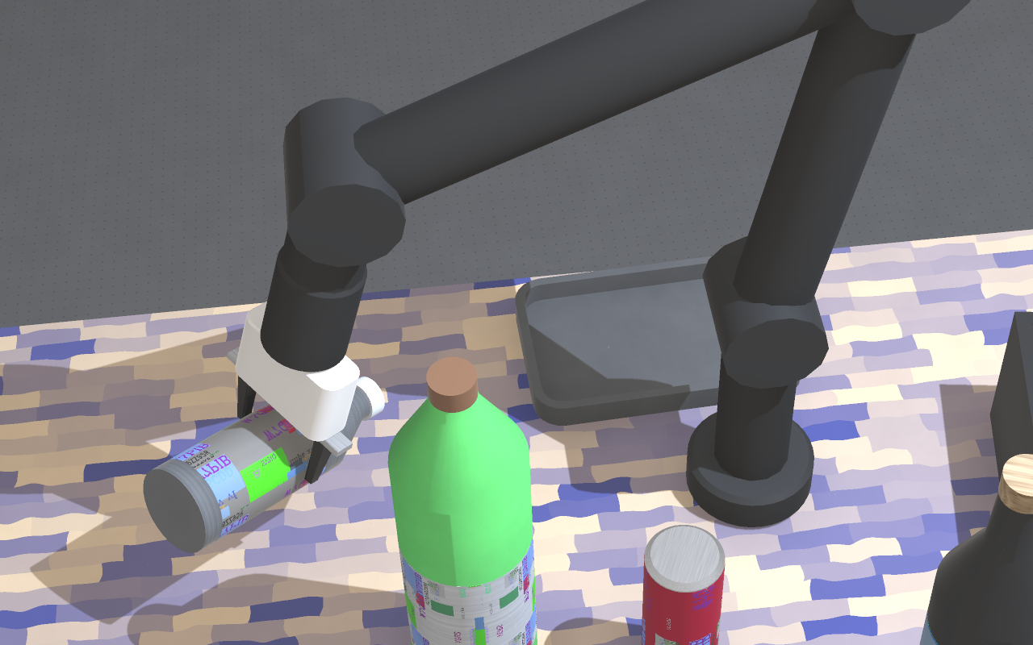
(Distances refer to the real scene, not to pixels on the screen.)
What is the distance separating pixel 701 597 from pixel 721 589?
0.026 meters

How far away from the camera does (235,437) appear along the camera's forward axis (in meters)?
1.344

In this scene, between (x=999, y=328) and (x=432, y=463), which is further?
(x=999, y=328)

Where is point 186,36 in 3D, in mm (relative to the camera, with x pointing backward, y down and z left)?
(-2794, -410, 474)

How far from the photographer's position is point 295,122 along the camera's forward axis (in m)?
1.216

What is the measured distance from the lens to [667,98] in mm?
2676

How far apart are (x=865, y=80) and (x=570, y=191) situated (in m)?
1.420

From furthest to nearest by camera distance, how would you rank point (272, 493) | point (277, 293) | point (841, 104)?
point (272, 493) > point (277, 293) > point (841, 104)

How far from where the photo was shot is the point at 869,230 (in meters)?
2.498

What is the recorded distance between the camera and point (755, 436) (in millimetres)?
1395

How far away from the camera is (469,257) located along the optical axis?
248.8 cm

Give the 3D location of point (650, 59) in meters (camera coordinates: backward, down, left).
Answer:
(-1.128, -0.153, -0.077)

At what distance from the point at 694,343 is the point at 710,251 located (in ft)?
3.045

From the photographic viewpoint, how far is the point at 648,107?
8.743ft

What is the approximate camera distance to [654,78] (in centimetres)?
113.5

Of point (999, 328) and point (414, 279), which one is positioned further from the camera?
point (414, 279)

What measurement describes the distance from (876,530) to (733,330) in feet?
0.794
